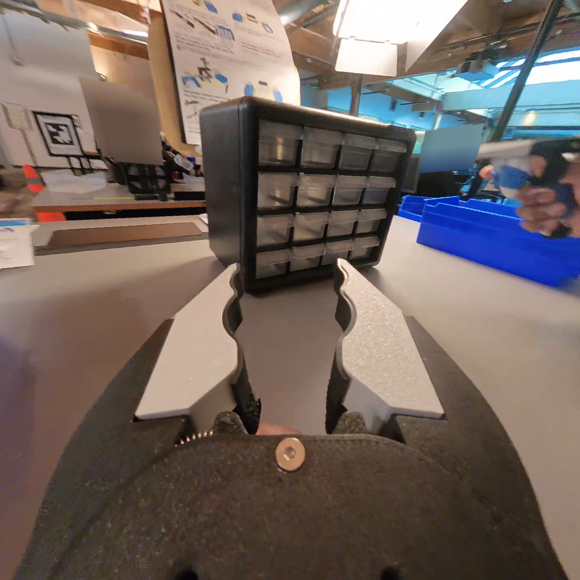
- the black cabinet seen at column 307, row 194 z distance from camera: 0.311 metres.
- measured depth of the spot at pixel column 313, row 169: 0.297 metres.
- the black cabinet seen at column 307, row 194 ↔ the grey table seen at column 94, row 314 distance: 0.285 metres.
